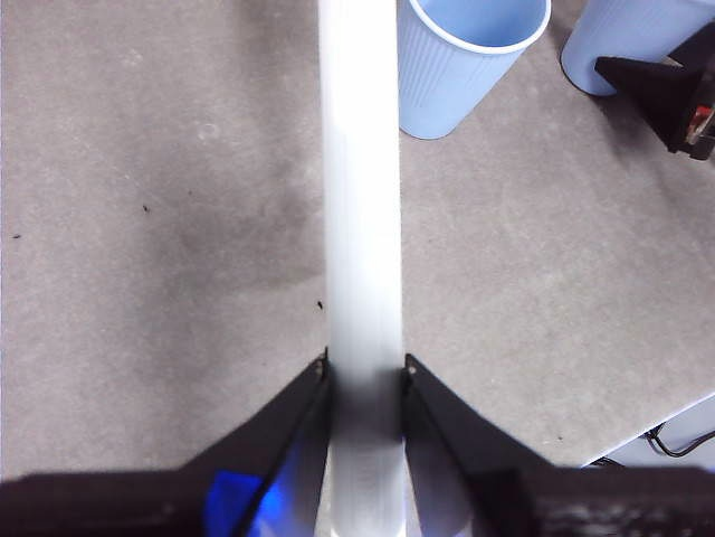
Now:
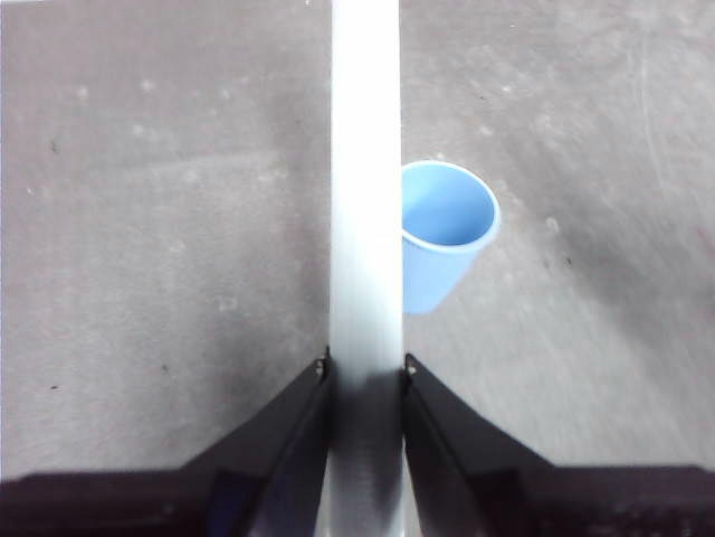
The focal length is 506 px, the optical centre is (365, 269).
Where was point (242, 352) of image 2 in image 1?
[235, 188]
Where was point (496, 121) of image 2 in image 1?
out of view
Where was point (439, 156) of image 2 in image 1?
out of view
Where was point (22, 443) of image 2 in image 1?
out of view
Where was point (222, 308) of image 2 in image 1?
[202, 135]
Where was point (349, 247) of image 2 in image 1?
moved
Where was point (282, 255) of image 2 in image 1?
[266, 68]
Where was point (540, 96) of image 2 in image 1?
out of view
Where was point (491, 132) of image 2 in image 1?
out of view
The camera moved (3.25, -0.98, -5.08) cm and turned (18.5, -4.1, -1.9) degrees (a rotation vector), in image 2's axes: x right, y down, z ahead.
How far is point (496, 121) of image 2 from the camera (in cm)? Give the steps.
In image 1: out of view, so can't triangulate
Estimated depth ≈ 58.7 cm
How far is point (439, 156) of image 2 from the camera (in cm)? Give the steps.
In image 1: out of view, so can't triangulate
Estimated depth ≈ 54.3 cm
